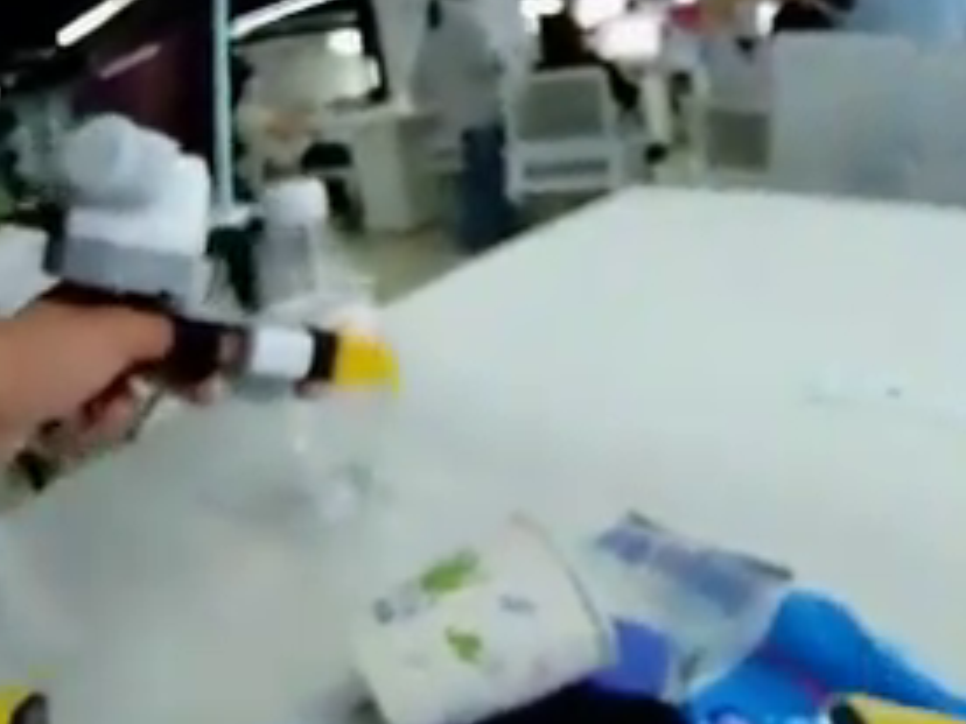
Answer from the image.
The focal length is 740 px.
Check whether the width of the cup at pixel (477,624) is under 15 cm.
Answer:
yes
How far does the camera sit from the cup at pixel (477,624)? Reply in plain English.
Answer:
Relative to the camera, the cup at pixel (477,624) sits at a depth of 9.5 in.
